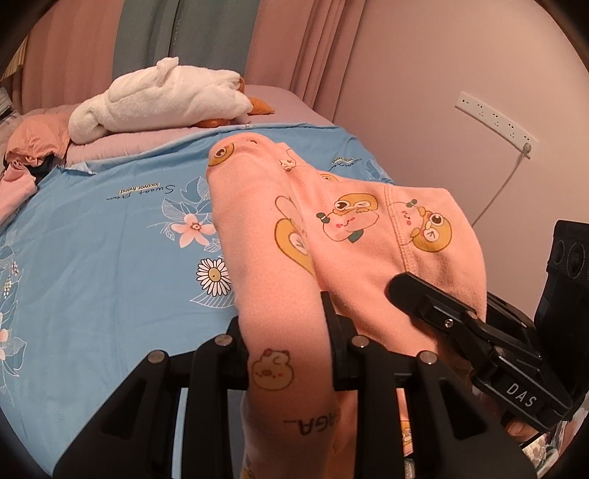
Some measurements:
Question: Depth difference? the point at [398, 163] vs. the point at [153, 210]. (Unit: millimeters)
Answer: 719 mm

Question: Looking at this photo, what's the depth of the point at [148, 352] in millimeters?
Answer: 203 mm

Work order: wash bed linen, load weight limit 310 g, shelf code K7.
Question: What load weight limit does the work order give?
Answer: The work order gives a load weight limit of 310 g.

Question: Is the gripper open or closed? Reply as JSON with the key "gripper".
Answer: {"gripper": "closed"}

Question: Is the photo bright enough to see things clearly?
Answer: Yes, the room is evenly lit and things are easy to make out.

Question: If I drew a straight line from the point at [200, 106] to the peach garment at [331, 235], how long would it be in millimeters?
Answer: 601 mm

Question: the point at [130, 327] vs the peach garment at [331, 235], which is further away
Answer: the point at [130, 327]

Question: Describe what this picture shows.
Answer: A black gripper holds up a peach-coloured cloth with cartoon prints over a bed with a blue floral sheet, with a rolled white fluffy bundle and curtains behind it.

